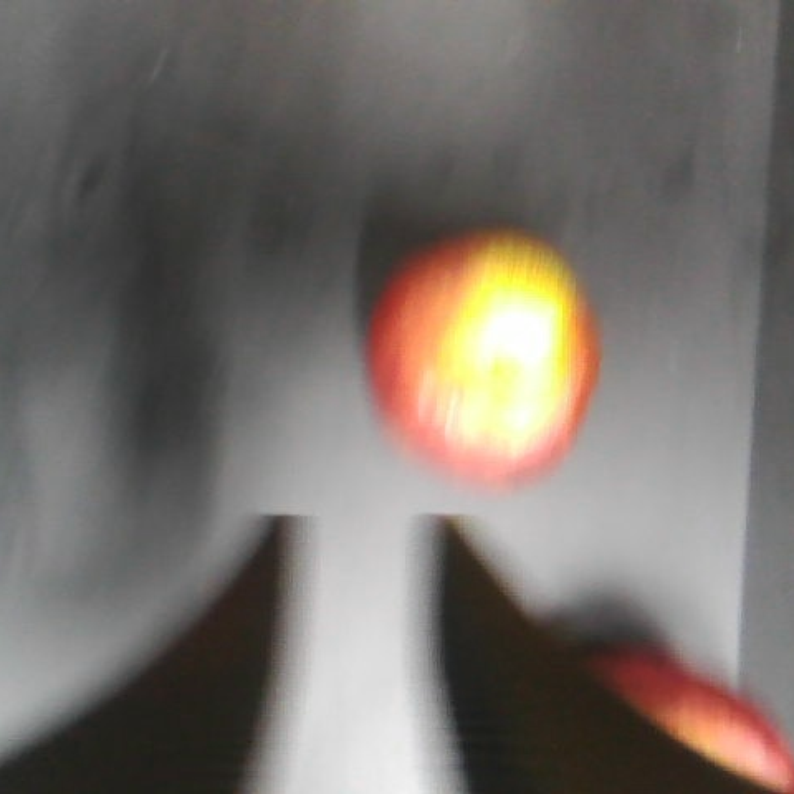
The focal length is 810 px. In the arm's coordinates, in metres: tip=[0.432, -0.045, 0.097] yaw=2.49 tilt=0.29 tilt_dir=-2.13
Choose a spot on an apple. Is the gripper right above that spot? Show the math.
Apple: pixel (485, 348)
Spot straight below the gripper: (381, 409)
Gap right in the picture ≈ 0.032 m
Gap up in the picture ≈ 0.029 m
Picture right, in the arm's axes = (cos(yaw), sin(yaw)) = (cos(2.49), sin(2.49)) = (-0.795, 0.606)
Picture up, in the arm's axes = (-sin(yaw), cos(yaw)) = (-0.606, -0.795)
Move = gap right · picture right + gap up · picture up = 0.032 · (-0.795, 0.606) + 0.029 · (-0.606, -0.795) = (-0.043, -0.004) m
New position = tip + move = (0.432, -0.045) + (-0.043, -0.004) = (0.389, -0.049) m
Length of the move = √((-0.043)² + (-0.004)²) = 0.043 m
Lined up (within 0.02 m)? 0.043 ≥ 0.02, so no
